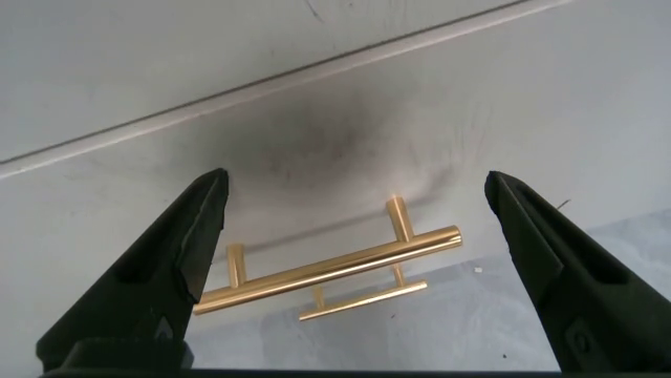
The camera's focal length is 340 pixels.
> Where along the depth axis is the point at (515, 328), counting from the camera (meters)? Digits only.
0.560
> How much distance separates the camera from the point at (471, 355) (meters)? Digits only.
0.559
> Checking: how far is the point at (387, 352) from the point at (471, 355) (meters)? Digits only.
0.137
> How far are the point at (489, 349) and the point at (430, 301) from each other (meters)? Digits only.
0.114
